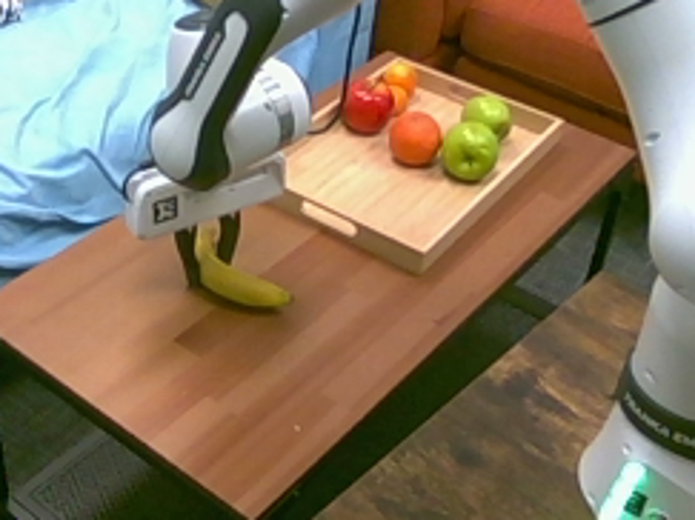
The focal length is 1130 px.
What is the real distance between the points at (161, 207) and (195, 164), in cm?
18.9
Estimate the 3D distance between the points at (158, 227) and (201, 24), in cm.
24.6
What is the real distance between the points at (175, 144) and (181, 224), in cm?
21.5
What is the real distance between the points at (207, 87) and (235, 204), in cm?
29.0
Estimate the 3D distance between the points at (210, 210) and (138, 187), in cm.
9.9
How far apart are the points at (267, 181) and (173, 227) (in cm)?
12.7
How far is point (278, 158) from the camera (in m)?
1.316
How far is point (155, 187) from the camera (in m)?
1.261
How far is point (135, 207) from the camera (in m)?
1.265
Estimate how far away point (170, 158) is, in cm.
111.9
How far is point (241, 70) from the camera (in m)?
1.031
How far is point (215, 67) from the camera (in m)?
1.050
